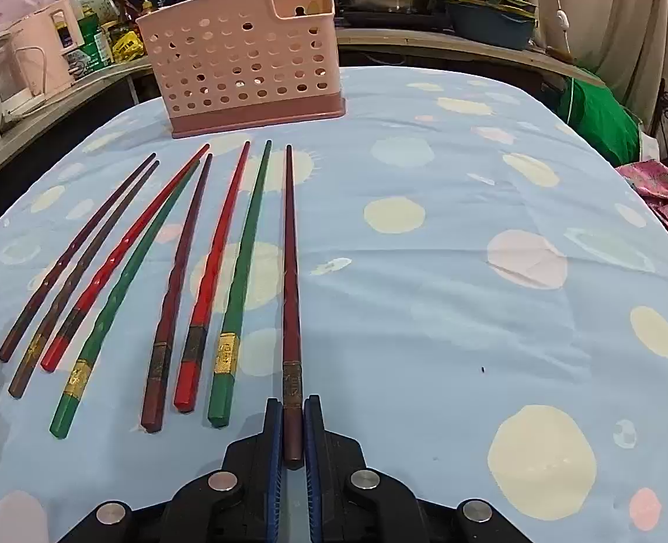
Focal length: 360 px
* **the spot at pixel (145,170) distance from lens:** 293 millimeters
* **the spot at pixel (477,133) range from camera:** 291 millimeters
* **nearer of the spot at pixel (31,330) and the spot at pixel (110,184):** The spot at pixel (31,330)
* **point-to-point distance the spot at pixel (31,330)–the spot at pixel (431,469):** 225 millimeters
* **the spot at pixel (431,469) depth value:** 105 millimeters
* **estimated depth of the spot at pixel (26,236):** 243 millimeters
